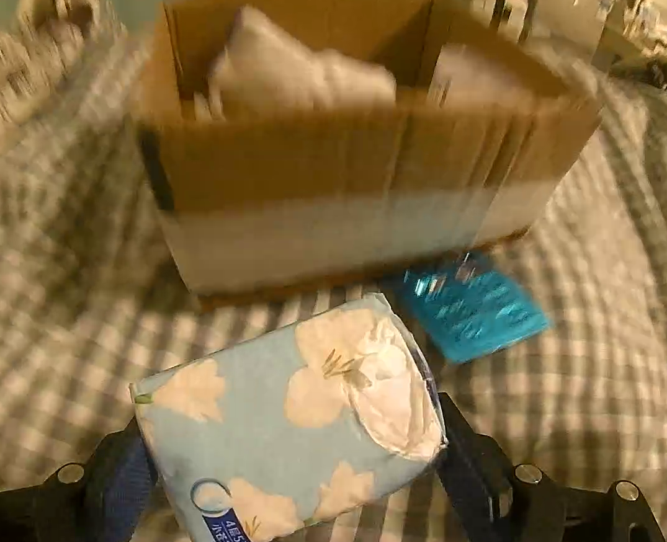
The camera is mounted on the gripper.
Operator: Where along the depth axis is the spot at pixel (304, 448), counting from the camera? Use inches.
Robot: 3.1 in
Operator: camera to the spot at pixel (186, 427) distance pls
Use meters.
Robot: 0.076 m
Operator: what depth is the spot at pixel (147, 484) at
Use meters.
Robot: 0.074 m
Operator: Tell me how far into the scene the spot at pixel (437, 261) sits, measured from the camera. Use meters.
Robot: 0.209 m
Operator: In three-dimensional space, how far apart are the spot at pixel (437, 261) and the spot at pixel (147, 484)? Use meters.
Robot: 0.179 m
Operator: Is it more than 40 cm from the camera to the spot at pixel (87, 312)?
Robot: no
